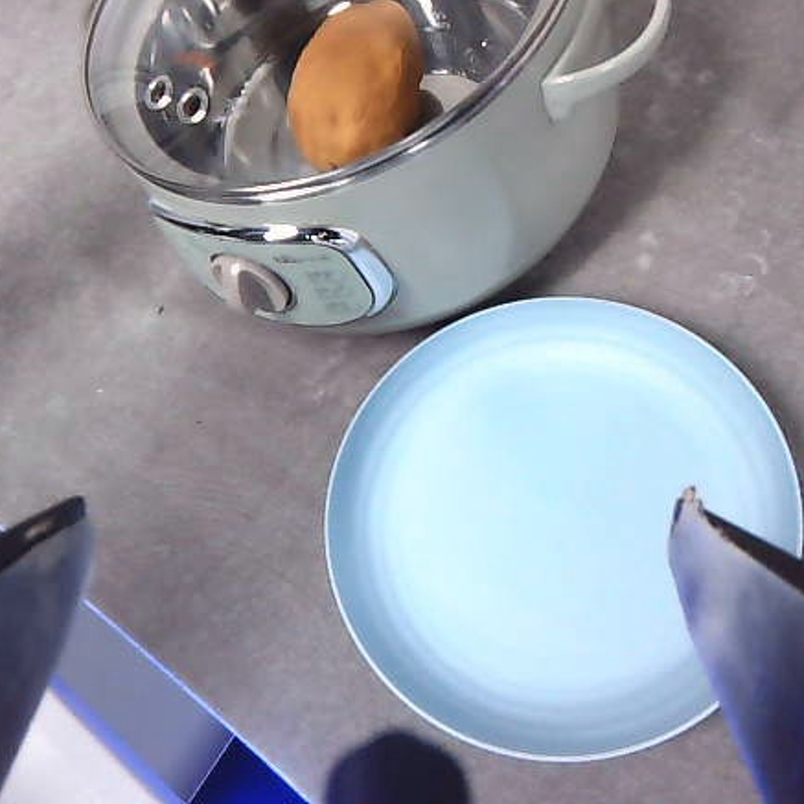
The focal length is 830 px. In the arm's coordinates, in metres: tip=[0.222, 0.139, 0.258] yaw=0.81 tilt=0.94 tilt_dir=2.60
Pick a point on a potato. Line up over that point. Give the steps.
Potato: pixel (354, 83)
Going straight down, the gripper lands at: (544, 724)
Offset right in the picture ≈ -0.055 m
Offset up in the picture ≈ 0.268 m
Picture right, in the arm's axes = (cos(yaw), sin(yaw)) = (cos(0.81), sin(0.81)) = (0.689, 0.724)
Picture up, in the arm's axes = (-sin(yaw), cos(yaw)) = (-0.724, 0.689)
Move = offset right × picture right + offset up × picture up = -0.055 × (0.689, 0.724) + 0.268 × (-0.724, 0.689) = (-0.232, 0.145) m
New position = tip + move = (0.222, 0.139) + (-0.232, 0.145) = (-0.010, 0.284) m
Distance to move = √((-0.232)² + 0.145²) = 0.274 m
Lined up to begin with (within 0.02 m)? 0.274 ≥ 0.02, so no
